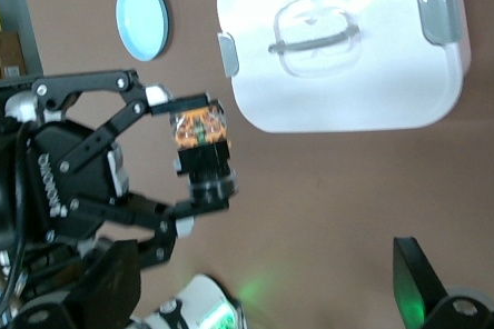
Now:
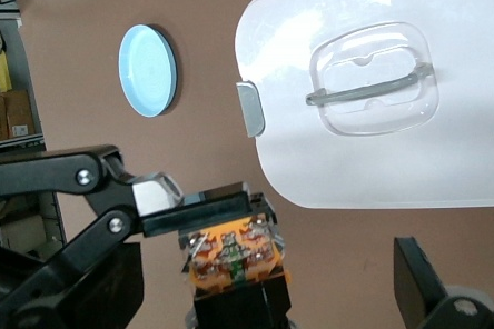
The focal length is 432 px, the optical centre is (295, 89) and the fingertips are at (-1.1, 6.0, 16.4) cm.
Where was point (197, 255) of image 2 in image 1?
[179, 127]
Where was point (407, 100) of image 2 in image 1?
[341, 52]
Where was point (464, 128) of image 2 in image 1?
[376, 74]
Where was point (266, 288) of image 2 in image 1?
[216, 146]
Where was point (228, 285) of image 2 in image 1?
[196, 143]
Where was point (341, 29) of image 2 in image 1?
out of view
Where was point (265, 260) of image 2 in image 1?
[216, 131]
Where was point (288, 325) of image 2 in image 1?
[228, 166]
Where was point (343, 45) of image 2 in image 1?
[298, 8]
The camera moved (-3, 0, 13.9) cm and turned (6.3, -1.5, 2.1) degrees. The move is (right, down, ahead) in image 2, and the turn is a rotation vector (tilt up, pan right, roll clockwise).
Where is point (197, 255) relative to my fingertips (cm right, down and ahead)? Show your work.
In image 1: (179, 127)
Lens distortion: small
Corrected for the turn = (179, 127) rotated by (-6.3, 1.5, -2.1) degrees = (192, 179)
Parallax in y = 179 − 255 = -76 px
Pixels from centre = 179 − 89 = 90 px
Depth = (focal length × move down − pixels from centre × move ahead) / parallax = (432 × 0 − 90 × 13.9) / (-76) = (0 − 1251) / (-76) = -1251 / (-76) = 16.5 cm
Right of the camera = (x − centre x) × depth / focal length = (197 − 295) × 16.5 / 432 = -3.7 cm
Down from the camera = (y − centre y) × depth / focal length = (255 − 89) × 16.5 / 432 = 6.3 cm
From the fingertips = (right, down, depth) − fingertips = (-3.7, 6.3, 16.5) − (-1.1, 6.0, 16.4) = (-2.6, 0.3, 0.1) cm
Between the fingers? maybe
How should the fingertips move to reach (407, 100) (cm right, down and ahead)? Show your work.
In image 1: (341, 52)
Lens distortion: small
Corrected for the turn = (341, 52) rotated by (-6.3, 1.5, -2.1) degrees = (352, 98)
Parallax in x = 352 − 407 = -55 px
Pixels from centre = 352 − 295 = 57 px
Depth = (focal length × move right − pixels from centre × move ahead) / parallax = (432 × (-3) − 57 × 13.9) / (-55) = (-1296 − 792.3) / (-55) = -2088.3 / (-55) = 38.0 cm
Right of the camera = (x − centre x) × depth / focal length = (407 − 295) × 38.0 / 432 = 9.9 cm
Down from the camera = (y − centre y) × depth / focal length = (100 − 89) × 38.0 / 432 = 1.0 cm
From the fingertips = (right, down, depth) − fingertips = (9.9, 1.0, 38.0) − (-1.1, 6.0, 16.4) = (11.0, -5.0, 21.6) cm
Between the fingers? no
